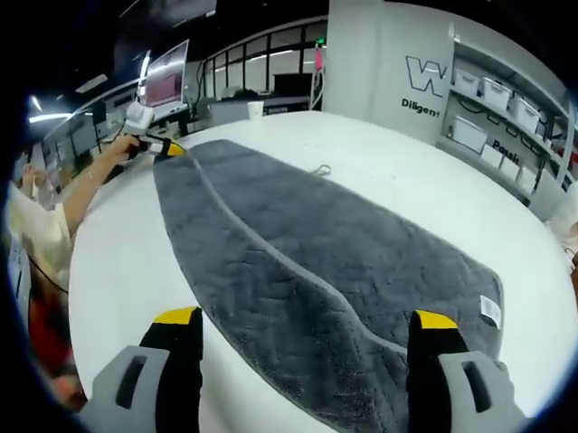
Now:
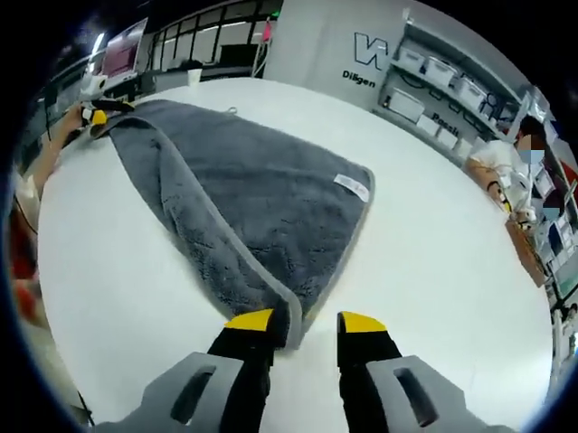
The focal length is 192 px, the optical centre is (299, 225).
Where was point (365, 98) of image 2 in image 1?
[430, 130]
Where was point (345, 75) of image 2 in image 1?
[404, 104]
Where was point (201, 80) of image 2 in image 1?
[263, 114]
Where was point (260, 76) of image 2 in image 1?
[319, 107]
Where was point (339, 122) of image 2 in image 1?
[443, 183]
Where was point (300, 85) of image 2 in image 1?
[361, 117]
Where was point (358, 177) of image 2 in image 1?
[492, 292]
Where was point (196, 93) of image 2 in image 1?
[262, 131]
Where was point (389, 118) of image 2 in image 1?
[454, 150]
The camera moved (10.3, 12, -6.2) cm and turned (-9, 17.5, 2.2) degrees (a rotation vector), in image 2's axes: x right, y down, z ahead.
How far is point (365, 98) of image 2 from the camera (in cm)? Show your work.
Same point in image 1: (430, 130)
Lens distortion: too large to triangulate
Depth by eye ≈ 194.8 cm
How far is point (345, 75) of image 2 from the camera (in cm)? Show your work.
Same point in image 1: (404, 104)
Lens distortion: too large to triangulate
Depth by eye ≈ 186.5 cm
